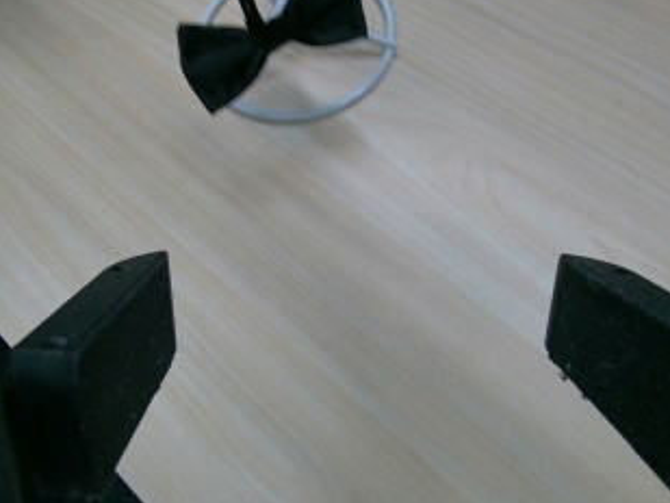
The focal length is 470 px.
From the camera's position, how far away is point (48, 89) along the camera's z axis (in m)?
0.320

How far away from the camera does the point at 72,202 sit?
0.946ft

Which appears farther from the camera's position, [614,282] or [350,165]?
[350,165]

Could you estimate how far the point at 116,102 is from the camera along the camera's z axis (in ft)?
1.025

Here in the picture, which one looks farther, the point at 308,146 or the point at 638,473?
the point at 308,146

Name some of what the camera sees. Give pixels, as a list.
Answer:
- bow tie (265, 35)

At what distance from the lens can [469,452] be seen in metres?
0.230

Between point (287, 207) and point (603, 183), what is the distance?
18.2 centimetres

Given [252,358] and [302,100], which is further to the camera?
[302,100]

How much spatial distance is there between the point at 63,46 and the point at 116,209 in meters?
0.148

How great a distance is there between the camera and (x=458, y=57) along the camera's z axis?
30.7 centimetres

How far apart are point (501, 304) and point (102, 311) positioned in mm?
222

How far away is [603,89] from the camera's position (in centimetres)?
29.3

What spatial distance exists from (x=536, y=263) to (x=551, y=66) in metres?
0.134

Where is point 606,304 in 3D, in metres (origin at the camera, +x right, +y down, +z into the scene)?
(0.046, 0.009, 0.082)

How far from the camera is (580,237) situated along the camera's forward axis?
0.264 metres

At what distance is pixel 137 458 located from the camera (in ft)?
0.768

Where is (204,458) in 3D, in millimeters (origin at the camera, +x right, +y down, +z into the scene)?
(-65, 103, 233)
